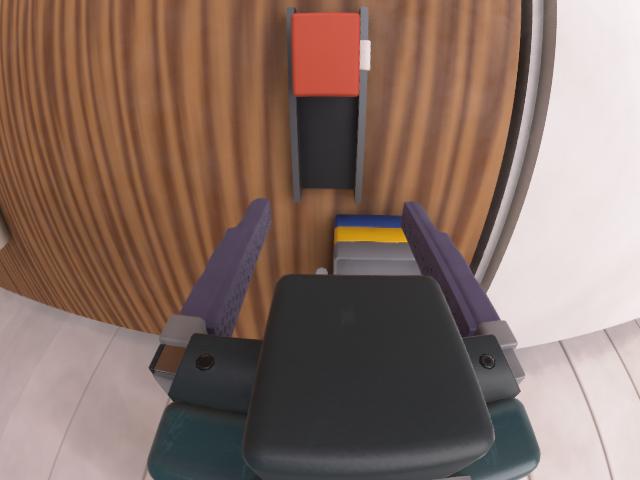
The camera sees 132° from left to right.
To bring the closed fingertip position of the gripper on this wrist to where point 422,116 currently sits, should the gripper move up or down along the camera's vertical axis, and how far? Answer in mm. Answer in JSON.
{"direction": "up", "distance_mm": 137}

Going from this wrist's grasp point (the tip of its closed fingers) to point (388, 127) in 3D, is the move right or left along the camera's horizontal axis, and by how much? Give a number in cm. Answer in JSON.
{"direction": "right", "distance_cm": 7.5}

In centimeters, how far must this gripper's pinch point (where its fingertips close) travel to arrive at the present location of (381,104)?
21.1

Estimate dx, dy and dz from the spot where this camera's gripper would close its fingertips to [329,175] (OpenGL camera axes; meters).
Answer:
(0.002, 0.067, -0.189)

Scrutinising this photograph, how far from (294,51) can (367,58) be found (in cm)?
6.5

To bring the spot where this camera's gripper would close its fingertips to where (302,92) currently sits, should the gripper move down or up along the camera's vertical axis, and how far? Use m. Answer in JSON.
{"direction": "up", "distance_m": 0.115}

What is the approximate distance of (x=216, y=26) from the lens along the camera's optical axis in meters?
0.252

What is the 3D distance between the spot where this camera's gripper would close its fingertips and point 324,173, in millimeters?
201

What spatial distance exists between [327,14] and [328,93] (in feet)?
0.243

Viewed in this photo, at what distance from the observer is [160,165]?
0.361 meters

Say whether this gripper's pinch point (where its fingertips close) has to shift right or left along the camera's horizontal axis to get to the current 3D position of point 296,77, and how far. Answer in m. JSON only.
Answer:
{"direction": "left", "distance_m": 0.031}

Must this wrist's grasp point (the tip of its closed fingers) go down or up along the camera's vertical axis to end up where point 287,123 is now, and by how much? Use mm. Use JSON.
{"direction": "up", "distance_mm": 128}

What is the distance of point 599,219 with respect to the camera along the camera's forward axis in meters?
0.328

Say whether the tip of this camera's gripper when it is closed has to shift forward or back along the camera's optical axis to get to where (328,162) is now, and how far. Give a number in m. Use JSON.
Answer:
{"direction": "forward", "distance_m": 0.179}

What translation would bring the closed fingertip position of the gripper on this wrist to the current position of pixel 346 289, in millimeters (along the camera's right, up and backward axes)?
(-6, -26, 120)

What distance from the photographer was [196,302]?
0.284 feet

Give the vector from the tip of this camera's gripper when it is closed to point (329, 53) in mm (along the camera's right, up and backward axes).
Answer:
(-2, 144, -36)

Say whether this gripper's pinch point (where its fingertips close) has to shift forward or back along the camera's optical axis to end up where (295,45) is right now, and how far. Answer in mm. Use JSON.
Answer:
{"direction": "forward", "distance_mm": 32}

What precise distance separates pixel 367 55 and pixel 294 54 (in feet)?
0.213

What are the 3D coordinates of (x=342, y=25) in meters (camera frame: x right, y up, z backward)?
(0.019, 0.182, -0.187)
